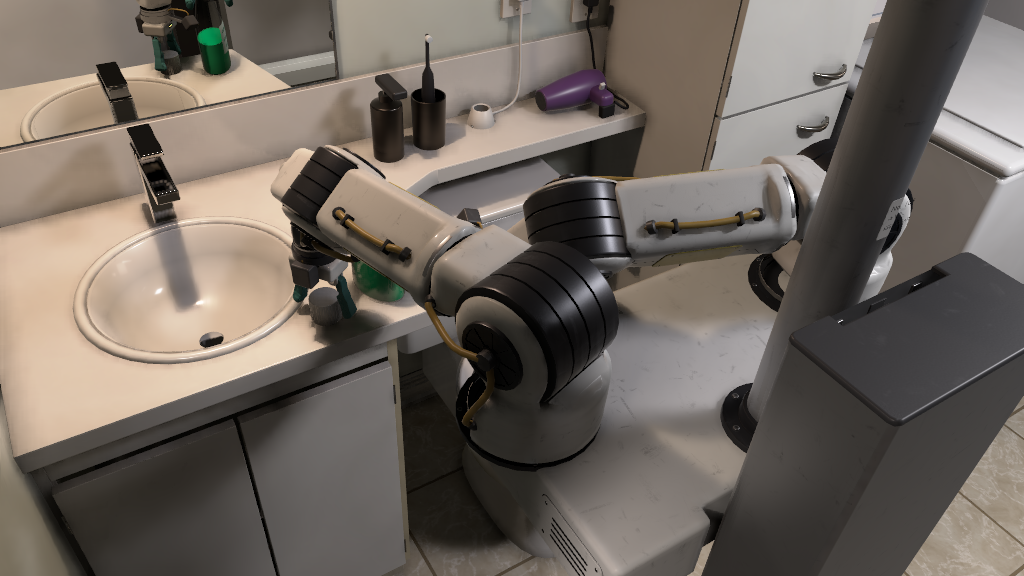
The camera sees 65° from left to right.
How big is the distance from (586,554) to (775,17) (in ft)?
4.069

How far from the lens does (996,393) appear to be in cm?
54.4

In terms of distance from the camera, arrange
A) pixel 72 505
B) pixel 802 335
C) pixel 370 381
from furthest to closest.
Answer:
pixel 370 381 > pixel 72 505 > pixel 802 335

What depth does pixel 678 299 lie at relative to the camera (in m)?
0.831

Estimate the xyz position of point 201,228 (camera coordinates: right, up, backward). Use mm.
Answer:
(-541, 104, -1392)

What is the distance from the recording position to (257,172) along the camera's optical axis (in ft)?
5.031

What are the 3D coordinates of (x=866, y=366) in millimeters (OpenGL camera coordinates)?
(221, -49, -498)

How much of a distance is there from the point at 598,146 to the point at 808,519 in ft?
5.053

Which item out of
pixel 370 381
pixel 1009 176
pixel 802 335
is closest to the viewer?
pixel 802 335

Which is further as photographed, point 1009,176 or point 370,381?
point 1009,176

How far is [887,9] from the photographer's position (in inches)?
18.48

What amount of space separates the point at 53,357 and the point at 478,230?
31.39 inches

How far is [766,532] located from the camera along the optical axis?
23.73 inches

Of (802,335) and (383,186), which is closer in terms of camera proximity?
(802,335)

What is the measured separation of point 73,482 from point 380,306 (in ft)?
1.621

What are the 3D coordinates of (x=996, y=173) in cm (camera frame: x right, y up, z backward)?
(95.5, 22.6, -157.5)

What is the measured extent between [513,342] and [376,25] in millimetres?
1123

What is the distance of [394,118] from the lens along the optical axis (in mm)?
1523

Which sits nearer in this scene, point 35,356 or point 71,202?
point 35,356

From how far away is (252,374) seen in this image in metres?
1.138

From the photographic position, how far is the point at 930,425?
0.502 meters

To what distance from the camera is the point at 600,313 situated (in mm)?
612

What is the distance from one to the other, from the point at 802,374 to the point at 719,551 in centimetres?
22.2
